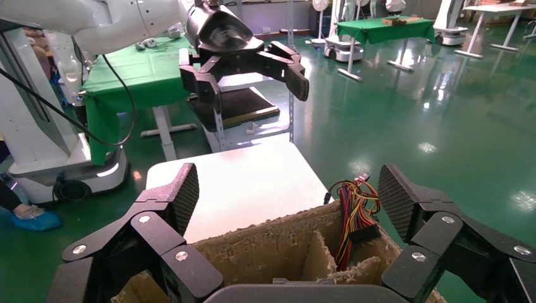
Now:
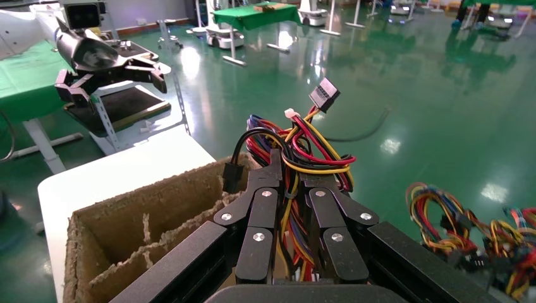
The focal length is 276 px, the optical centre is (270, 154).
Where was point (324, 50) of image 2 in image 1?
[455, 73]
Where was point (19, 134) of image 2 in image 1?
[149, 117]
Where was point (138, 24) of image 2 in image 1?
[263, 32]
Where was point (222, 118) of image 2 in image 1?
[326, 132]
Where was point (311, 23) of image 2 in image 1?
[445, 41]
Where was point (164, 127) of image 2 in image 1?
[269, 132]
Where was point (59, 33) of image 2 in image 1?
[192, 9]
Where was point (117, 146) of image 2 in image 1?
[222, 143]
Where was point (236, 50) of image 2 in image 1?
[353, 63]
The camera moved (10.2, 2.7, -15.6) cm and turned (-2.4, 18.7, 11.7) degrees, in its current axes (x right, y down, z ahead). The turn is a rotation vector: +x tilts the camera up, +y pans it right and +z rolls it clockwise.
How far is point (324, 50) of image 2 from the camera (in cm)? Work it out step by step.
In image 1: (455, 73)
Lens distortion: small
Without the rotation = (455, 73) rotated by (2.4, -18.7, -11.7) degrees = (329, 49)
Shift in x = 329 − 324 = 5 px, too small to triangulate
Estimated depth ≈ 498.7 cm
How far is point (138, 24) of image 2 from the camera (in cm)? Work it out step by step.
In image 1: (263, 32)
Lens distortion: small
Without the rotation = (263, 32) rotated by (2.4, -18.7, -11.7) degrees = (139, 21)
Shift in y = 21 − 24 = -3 px, too small to triangulate
Estimated depth ≈ 594.8 cm
